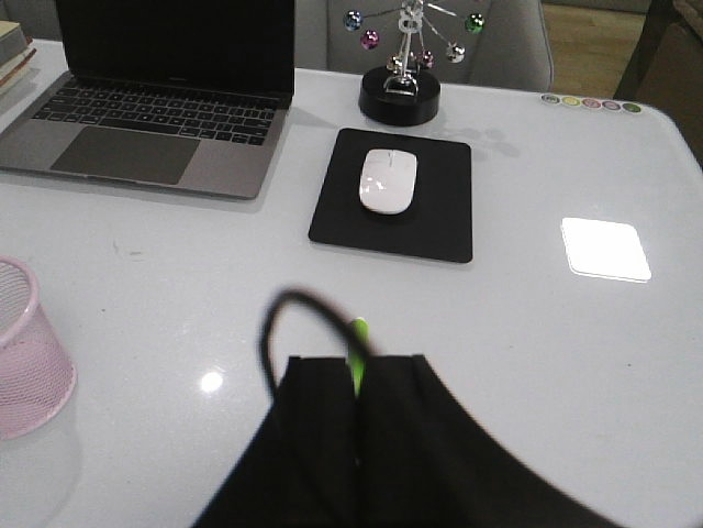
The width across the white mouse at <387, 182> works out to 57 mm.
